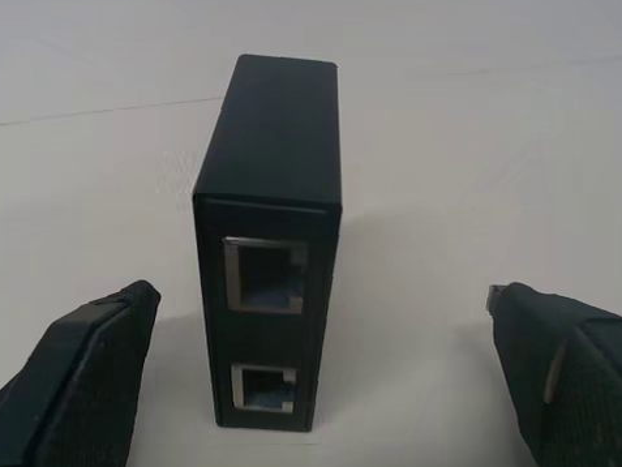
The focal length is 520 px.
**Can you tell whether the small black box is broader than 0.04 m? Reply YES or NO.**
NO

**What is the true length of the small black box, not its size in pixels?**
0.073 m

